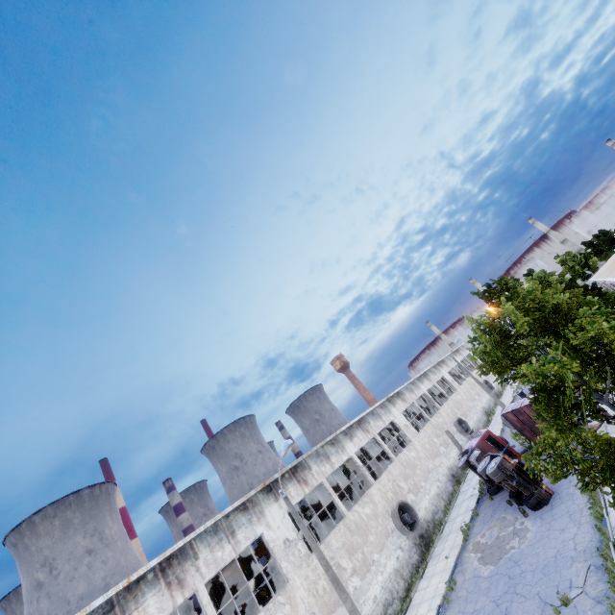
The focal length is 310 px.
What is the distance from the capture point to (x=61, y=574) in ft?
230

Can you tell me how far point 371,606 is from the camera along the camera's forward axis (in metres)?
17.4

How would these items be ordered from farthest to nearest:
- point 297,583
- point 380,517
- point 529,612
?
1. point 380,517
2. point 297,583
3. point 529,612

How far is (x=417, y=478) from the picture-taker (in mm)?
26891

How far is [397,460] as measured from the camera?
89.2ft

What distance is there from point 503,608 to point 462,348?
5154cm

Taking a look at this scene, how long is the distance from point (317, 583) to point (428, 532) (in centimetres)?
1078

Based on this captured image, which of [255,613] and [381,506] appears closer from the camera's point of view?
[381,506]

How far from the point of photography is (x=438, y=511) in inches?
996

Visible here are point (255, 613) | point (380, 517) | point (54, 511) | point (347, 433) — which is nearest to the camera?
point (380, 517)

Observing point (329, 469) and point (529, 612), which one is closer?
point (529, 612)

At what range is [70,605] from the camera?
2625 inches

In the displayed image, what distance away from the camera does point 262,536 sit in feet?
56.9

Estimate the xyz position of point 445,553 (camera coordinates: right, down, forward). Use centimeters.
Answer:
(892, 1594, 1989)

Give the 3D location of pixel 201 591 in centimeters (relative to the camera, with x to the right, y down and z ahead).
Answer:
(-490, 1310, 1419)

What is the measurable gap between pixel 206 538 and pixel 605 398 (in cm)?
1787

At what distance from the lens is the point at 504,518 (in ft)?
60.4

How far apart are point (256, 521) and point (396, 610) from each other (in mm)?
9805

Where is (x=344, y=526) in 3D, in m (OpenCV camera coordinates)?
(2.42, 14.32, 20.14)

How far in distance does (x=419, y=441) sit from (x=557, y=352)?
1629 cm

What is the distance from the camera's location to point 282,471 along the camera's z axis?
20.2m

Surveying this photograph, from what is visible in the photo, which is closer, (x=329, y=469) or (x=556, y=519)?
(x=556, y=519)

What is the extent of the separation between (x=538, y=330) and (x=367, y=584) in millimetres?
18584
